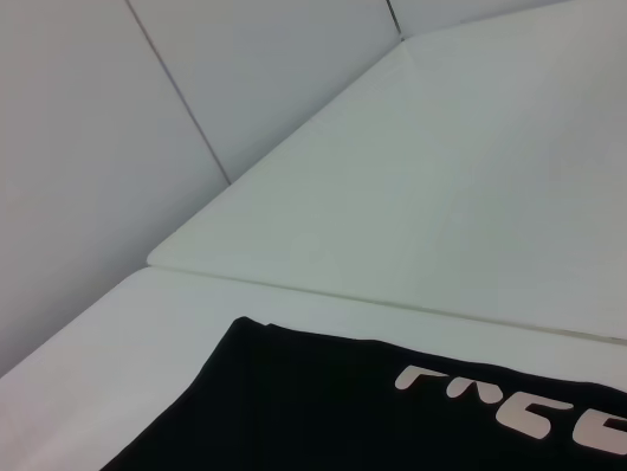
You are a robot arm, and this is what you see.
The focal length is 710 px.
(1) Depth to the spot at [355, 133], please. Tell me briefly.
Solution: That's 888mm.
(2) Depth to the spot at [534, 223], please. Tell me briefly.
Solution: That's 549mm.
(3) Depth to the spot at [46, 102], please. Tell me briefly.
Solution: That's 803mm.
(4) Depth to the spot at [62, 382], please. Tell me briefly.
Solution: That's 681mm.
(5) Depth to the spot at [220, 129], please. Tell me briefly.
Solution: That's 950mm.
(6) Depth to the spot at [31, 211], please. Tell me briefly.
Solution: That's 807mm.
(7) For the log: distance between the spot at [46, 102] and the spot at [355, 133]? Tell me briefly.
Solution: About 359mm apart.
